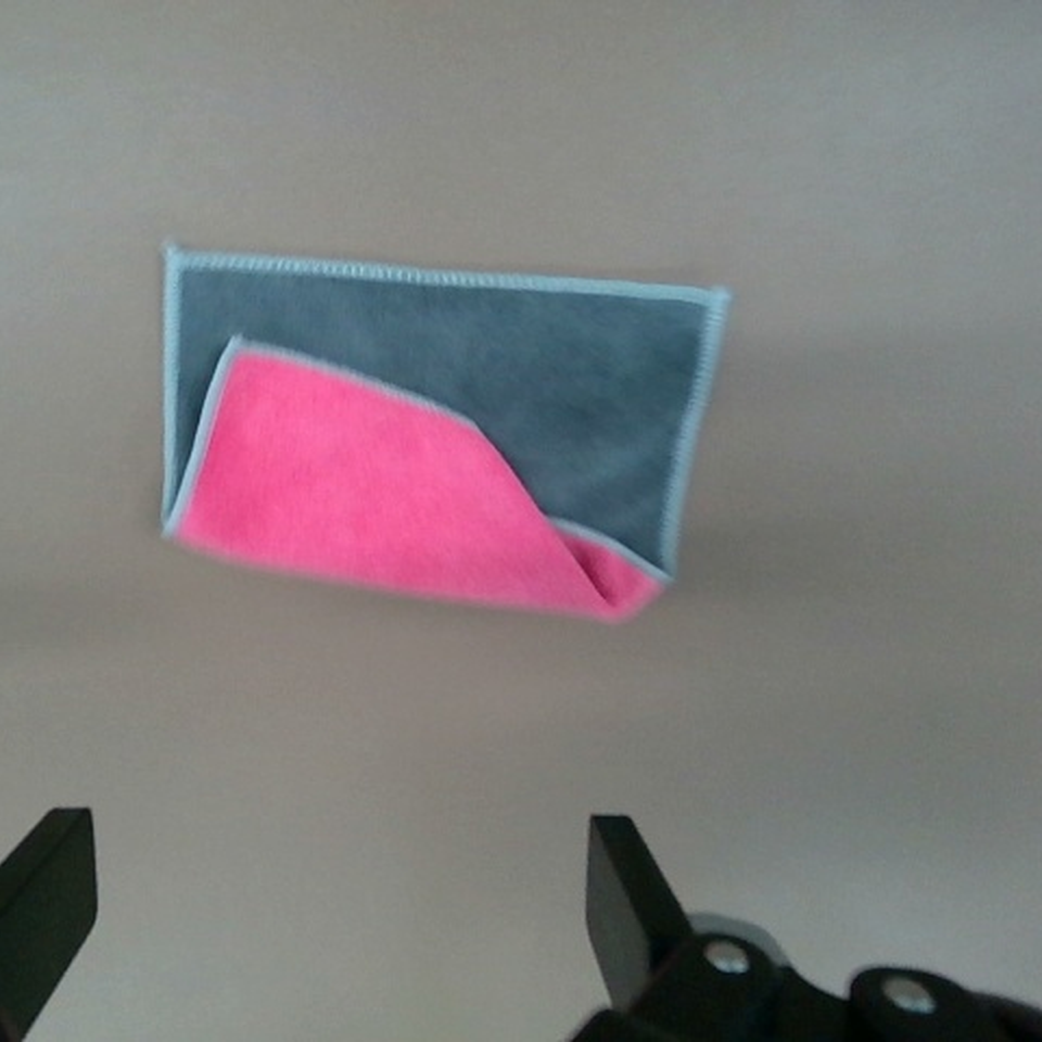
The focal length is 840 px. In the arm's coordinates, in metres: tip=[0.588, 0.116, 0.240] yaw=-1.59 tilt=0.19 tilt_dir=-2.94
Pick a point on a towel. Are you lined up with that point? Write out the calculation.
Towel: at (441, 435)
Spot straight below the gripper: (354, 504)
Error right in the image ≈ 0.039 m
Error up in the image ≈ 0.032 m
Image right, in the arm's axes = (cos(yaw), sin(yaw)) = (cos(-1.59), sin(-1.59)) = (-0.019, -1.000)
Image up, in the arm's axes = (-sin(yaw), cos(yaw)) = (1.000, -0.019)
Move = error right * image right + error up * image up = 0.039 * (-0.019, -1.000) + 0.032 * (1.000, -0.019) = (0.031, -0.040) m
Goal = tip + move = (0.588, 0.116) + (0.031, -0.040) = (0.619, 0.076) m
Distance to move = sqrt(0.031^2 + (-0.040)^2) = 0.051 m
Lined up (within 0.02 m)? 0.051 >= 0.02, so no
